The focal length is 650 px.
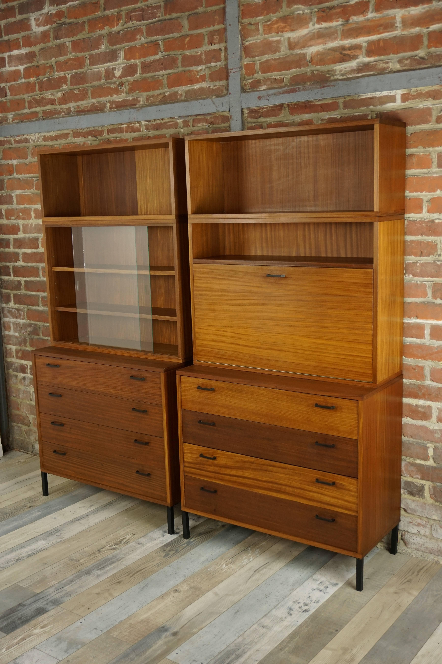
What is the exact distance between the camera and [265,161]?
3.16m

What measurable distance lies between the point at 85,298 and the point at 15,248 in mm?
1007

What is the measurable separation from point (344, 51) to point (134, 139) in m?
1.33

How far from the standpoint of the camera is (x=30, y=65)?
4.05 m

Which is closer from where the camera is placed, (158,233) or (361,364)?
(361,364)

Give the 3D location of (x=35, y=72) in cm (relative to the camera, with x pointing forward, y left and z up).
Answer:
(404, 116, 162)

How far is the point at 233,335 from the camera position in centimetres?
304

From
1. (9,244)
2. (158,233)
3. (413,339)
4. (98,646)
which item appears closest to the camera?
(98,646)

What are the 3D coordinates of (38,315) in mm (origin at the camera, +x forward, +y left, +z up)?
(4293, 1207, 110)

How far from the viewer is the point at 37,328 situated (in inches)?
170

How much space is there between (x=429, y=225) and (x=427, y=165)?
25 centimetres

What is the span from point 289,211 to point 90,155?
4.37ft

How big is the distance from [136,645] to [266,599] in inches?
22.7

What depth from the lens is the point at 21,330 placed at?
4.41 meters

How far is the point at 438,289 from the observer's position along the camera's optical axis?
9.19ft

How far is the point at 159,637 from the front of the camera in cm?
249

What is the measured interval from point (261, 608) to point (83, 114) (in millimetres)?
2900

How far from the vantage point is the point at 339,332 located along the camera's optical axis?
273 cm

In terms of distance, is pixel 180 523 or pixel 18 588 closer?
pixel 18 588

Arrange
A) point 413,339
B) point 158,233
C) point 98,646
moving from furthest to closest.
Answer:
point 158,233 > point 413,339 > point 98,646

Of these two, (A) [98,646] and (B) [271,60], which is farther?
(B) [271,60]

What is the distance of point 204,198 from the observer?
3178 mm

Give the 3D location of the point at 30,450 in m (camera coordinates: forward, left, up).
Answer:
(4.55, 1.34, -0.84)
